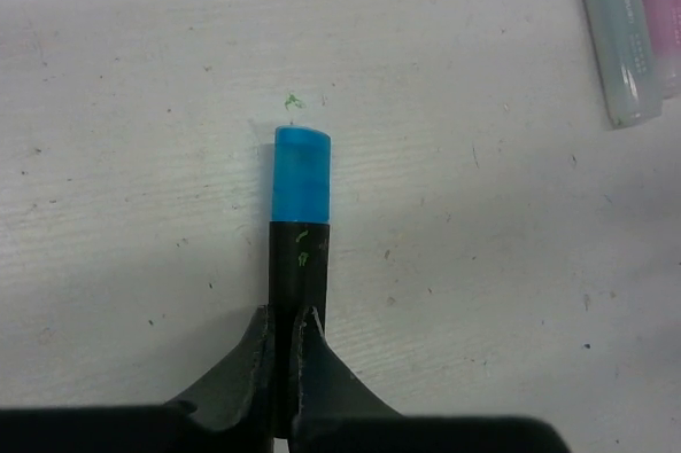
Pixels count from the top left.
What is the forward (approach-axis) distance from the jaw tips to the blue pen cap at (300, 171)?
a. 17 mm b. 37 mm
b. 37 mm

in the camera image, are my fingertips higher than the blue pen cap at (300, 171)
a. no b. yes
a. no

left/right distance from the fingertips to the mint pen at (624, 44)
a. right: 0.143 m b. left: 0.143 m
a. right: 0.143 m

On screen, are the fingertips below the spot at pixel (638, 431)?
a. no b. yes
a. no

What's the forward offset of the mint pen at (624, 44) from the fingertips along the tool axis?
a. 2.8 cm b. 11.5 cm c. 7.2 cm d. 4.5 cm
b. 11.5 cm

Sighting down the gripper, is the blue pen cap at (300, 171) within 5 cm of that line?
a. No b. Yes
b. Yes

